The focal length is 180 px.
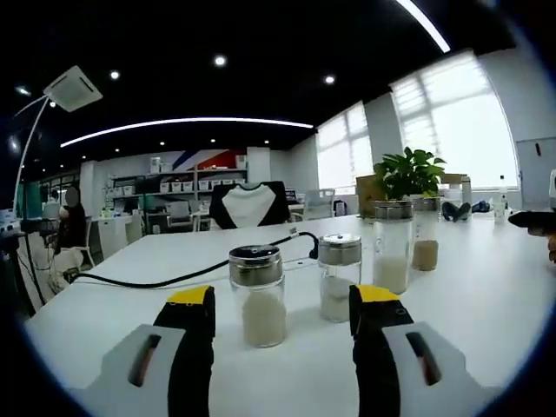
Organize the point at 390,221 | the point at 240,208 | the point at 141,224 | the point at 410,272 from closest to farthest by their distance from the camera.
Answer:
the point at 390,221 → the point at 410,272 → the point at 240,208 → the point at 141,224

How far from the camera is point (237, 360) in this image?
10.9cm

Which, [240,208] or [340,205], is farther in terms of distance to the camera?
[340,205]

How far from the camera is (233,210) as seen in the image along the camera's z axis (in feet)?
3.393

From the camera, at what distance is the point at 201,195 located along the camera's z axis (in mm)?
4390

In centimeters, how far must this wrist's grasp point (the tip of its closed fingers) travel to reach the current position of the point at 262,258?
1.9

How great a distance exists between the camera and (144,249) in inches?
17.45

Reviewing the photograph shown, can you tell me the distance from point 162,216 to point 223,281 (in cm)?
483.9

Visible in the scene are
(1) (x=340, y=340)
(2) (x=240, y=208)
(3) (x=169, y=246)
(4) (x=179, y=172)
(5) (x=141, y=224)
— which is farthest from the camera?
(4) (x=179, y=172)

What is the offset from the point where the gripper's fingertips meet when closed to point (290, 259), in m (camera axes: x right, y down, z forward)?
(0.017, 0.063, 0.265)

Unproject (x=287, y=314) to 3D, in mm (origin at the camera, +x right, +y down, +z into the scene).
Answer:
(5, 123, 183)

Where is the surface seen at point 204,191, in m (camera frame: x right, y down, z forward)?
(-2.045, -0.406, 4.404)

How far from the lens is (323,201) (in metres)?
2.469

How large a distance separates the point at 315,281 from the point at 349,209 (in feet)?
10.611

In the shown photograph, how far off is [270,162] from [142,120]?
149.40 inches

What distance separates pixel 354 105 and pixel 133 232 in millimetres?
4885

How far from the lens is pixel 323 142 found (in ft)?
13.171

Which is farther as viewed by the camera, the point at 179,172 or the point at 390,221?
the point at 179,172

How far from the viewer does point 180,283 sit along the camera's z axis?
0.832 ft

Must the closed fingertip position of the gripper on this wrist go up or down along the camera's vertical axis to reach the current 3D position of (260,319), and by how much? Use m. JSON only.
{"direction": "down", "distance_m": 0.041}

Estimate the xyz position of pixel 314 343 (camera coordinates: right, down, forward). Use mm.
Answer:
(27, 123, 130)

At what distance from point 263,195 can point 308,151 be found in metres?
3.856

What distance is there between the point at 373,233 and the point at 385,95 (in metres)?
2.802

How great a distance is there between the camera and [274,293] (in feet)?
0.429

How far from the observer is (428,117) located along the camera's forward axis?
64.46 inches

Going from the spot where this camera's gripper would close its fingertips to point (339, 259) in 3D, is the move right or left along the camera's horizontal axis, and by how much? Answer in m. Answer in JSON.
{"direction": "right", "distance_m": 0.054}

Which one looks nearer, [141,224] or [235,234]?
[235,234]
